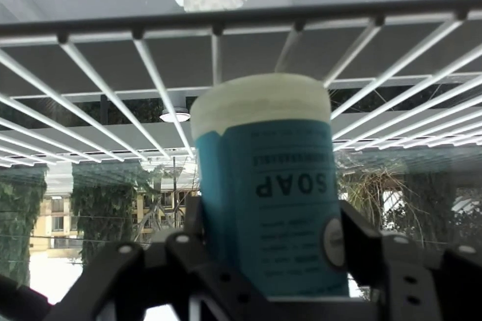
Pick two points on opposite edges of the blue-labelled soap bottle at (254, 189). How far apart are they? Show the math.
True span ≈ 5.3 cm
Edge pixels: (202, 195), (336, 182)
Apparent span = √((336 − 202)² + (195 − 182)²) = 135 px
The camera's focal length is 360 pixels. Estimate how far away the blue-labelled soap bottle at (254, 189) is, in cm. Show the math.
Depth = focal length × true span / apparent span = 360 × 5.3 / 135 = 14.1 cm
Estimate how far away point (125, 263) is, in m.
0.107
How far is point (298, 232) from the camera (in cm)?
13.0
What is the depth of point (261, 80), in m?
0.136
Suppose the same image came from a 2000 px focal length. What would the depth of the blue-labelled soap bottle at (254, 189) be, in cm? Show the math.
Depth = focal length × true span / apparent span = 2000 × 5.3 / 135 = 78.5 cm
